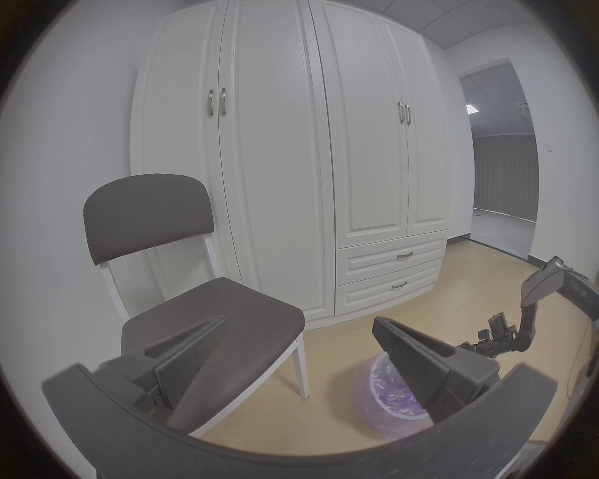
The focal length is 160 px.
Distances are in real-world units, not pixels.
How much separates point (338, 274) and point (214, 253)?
51.7cm

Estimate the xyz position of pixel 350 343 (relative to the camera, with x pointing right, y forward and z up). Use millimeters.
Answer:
(247, 680, -495)

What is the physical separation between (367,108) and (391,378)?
3.197 ft

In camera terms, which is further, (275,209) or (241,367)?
(275,209)

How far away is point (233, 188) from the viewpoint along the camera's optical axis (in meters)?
0.526

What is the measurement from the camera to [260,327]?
0.299 metres

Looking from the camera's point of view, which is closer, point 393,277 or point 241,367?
point 241,367

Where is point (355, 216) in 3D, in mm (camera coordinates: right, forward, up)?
(233, 644, 100)

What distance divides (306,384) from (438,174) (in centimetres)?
113.6

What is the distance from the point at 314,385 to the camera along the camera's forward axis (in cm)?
49.4

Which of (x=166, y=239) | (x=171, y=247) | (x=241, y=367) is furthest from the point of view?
(x=171, y=247)

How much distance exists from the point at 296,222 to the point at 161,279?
0.629 meters

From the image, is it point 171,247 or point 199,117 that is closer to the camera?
point 199,117

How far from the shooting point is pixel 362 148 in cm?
56.8

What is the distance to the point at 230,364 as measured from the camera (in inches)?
8.45

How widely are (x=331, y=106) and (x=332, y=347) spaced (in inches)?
40.60

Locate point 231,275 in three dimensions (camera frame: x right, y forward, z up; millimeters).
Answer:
(-272, 614, -140)

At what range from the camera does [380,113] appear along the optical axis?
534 mm

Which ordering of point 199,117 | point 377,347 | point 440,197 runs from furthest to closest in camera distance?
point 440,197
point 377,347
point 199,117

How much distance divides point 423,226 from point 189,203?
105.0 cm

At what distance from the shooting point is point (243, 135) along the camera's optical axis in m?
0.480

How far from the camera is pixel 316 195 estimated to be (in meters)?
0.589

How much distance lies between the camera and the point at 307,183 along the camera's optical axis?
1.870ft
